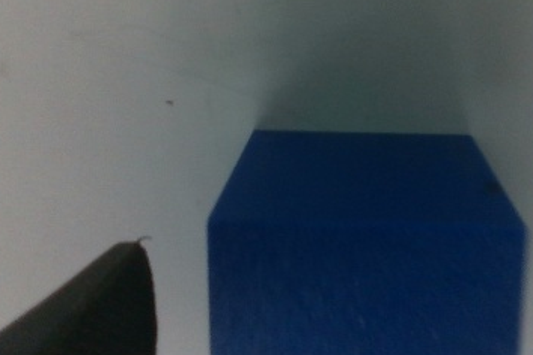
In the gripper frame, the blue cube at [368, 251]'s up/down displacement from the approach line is 1.2 cm up.
